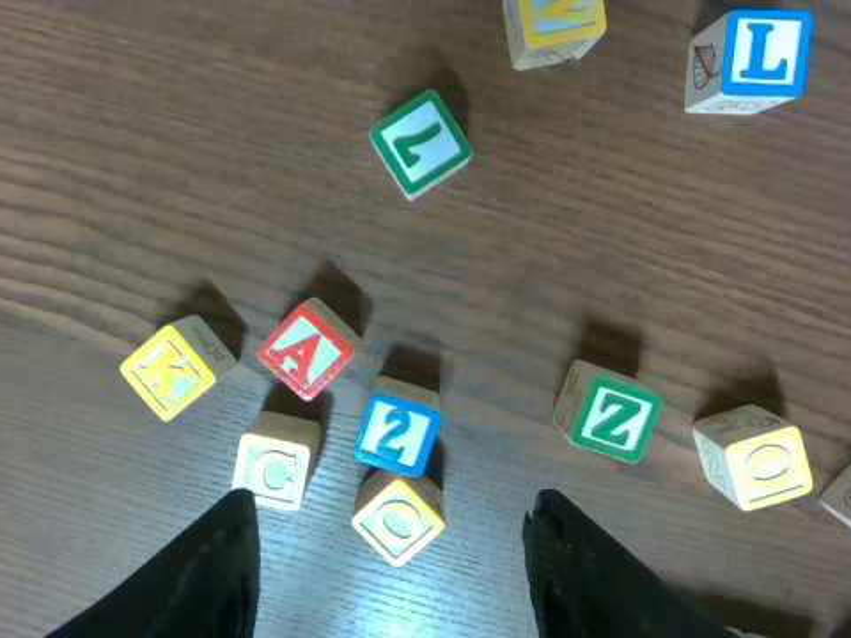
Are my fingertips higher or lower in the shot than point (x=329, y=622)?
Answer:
The fingertips are higher in the shot.
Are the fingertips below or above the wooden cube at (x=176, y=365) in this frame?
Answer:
The fingertips appear below the wooden cube at (x=176, y=365) in the frame.
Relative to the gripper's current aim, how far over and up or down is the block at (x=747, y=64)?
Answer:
Move 13.2 cm right and 6.4 cm up.
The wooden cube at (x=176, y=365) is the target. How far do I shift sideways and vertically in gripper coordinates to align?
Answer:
You'd move 8.5 cm left and 4.7 cm down.
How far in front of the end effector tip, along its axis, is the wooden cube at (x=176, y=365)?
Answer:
Around 13.0 cm forward.
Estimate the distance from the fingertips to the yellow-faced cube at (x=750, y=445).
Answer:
The gap is 19.8 cm.
